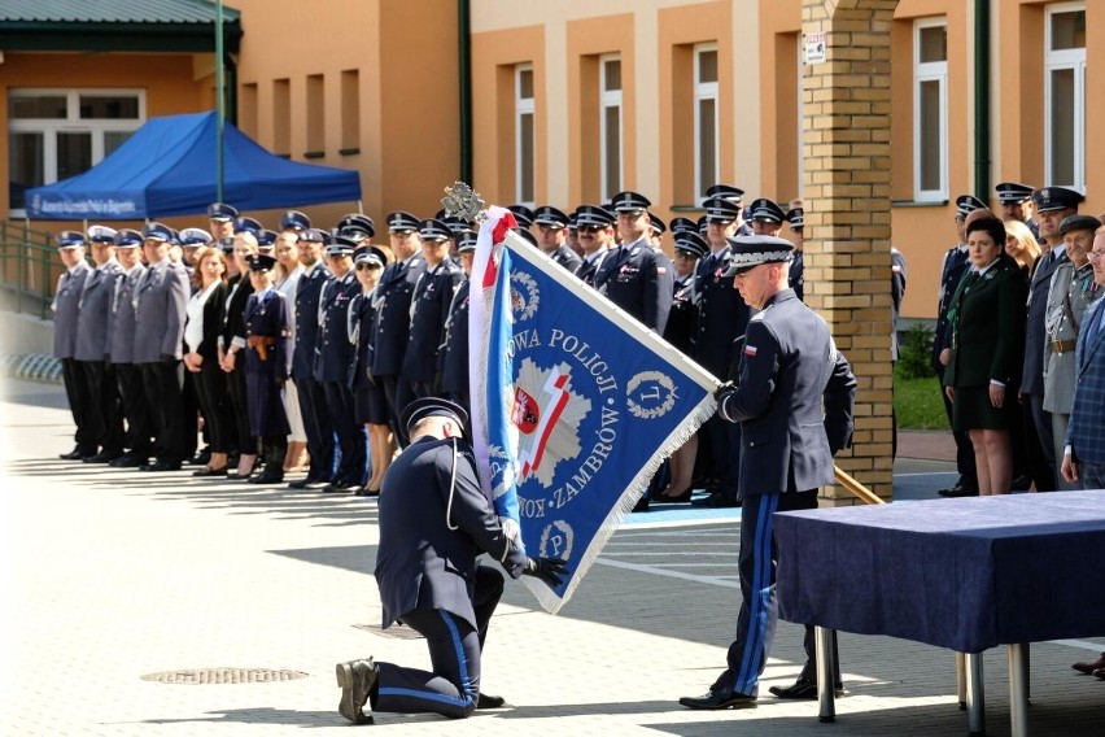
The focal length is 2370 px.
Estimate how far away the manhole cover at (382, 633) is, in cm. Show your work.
Edge pixels: (351, 626), (419, 634)
True size ≈ 34.2 cm
Size in the image = √((419 - 351)² + (634 - 626)²) = 68 px
Depth = focal length · true size / size in the image = 2370 · 34.2 / 68 = 1192.0 cm
